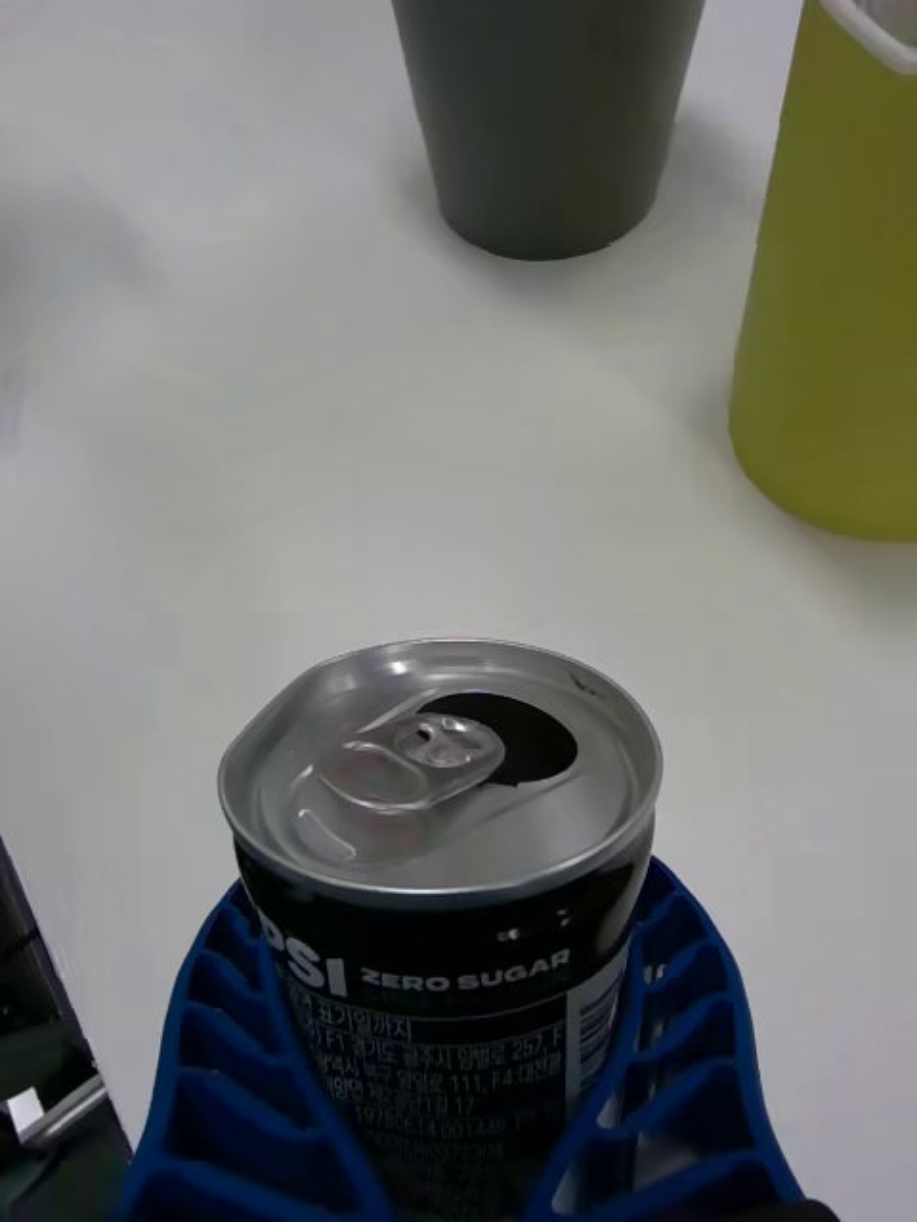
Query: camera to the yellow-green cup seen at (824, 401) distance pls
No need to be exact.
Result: 33 centimetres
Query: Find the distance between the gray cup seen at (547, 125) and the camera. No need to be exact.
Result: 41 centimetres
